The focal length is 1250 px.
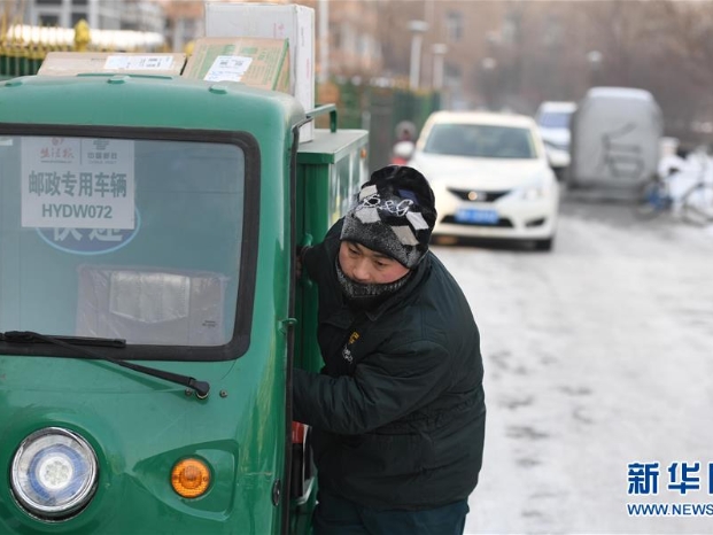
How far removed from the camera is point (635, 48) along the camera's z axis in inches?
2491

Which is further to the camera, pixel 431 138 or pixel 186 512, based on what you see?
pixel 431 138

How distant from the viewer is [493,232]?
1610cm

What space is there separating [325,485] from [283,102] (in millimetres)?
1192

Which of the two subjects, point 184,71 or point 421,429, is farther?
point 184,71

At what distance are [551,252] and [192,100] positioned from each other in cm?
1334

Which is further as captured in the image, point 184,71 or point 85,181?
point 184,71

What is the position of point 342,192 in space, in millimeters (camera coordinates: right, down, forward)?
(-53, -289, 4790)

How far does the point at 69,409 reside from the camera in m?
3.41

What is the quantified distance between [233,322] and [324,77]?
20.2 metres

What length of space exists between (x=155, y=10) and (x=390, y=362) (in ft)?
110

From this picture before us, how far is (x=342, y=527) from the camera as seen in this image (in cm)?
385

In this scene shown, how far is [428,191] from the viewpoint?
3752mm

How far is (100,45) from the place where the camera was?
10210 millimetres

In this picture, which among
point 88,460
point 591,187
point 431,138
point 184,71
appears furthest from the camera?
point 591,187

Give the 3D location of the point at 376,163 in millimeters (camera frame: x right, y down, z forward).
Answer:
(406, -2159, 25935)

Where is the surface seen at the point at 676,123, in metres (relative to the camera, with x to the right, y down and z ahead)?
(15.07, -6.78, 58.62)

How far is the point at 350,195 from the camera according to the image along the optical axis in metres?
5.16

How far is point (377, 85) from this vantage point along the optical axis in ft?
88.8

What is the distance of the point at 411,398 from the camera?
3595 mm

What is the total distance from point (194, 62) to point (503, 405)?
177 inches

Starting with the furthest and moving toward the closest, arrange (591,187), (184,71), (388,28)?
(388,28)
(591,187)
(184,71)

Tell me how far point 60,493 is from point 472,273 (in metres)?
11.0
